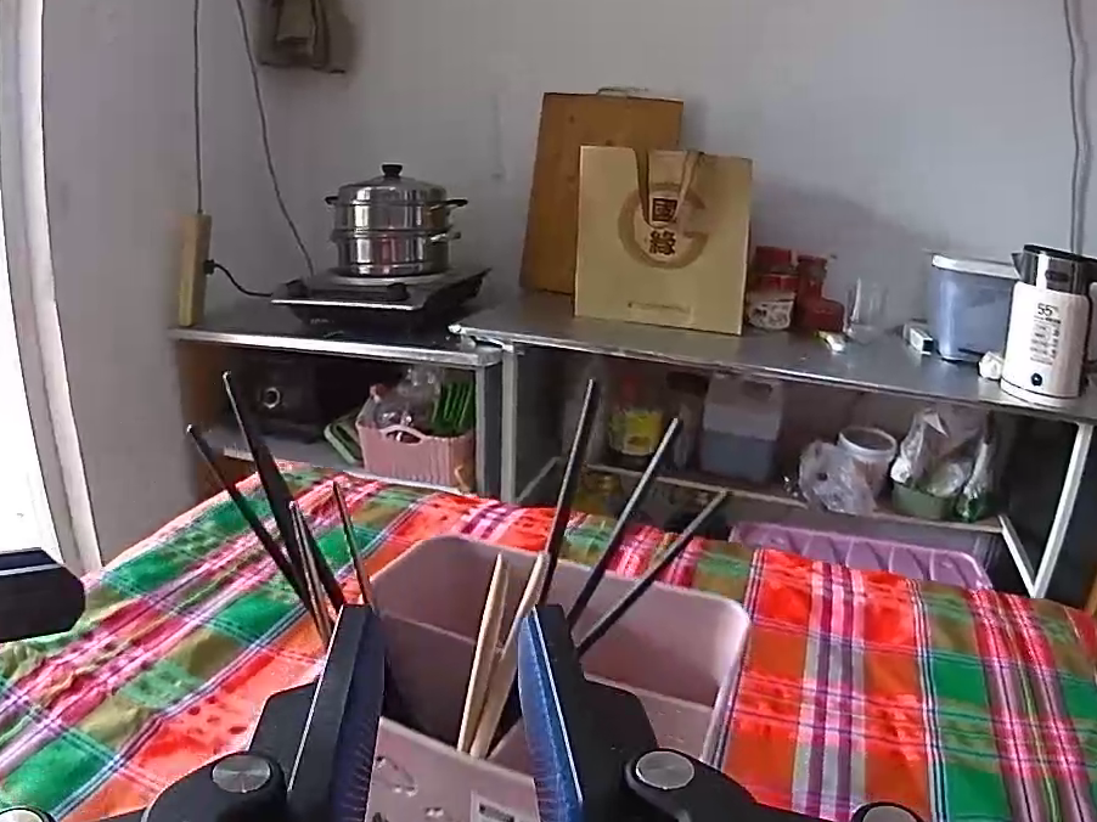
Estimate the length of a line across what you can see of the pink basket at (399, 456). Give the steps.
Real size: about 22.2 cm
Edge pixels: (362, 452), (475, 463)
Size in the image = sqrt((475 - 362)^2 + (463 - 452)^2) = 114 px
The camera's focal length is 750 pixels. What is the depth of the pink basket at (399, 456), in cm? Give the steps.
Distance from the camera = focal length * real size / size in the image = 750 * 22.2 / 114 = 146.1 cm
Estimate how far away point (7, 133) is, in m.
1.15
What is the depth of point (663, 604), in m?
0.30
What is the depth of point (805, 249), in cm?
139.3
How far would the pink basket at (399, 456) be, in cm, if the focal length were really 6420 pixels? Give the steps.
Distance from the camera = focal length * real size / size in the image = 6420 * 22.2 / 114 = 1250.2 cm
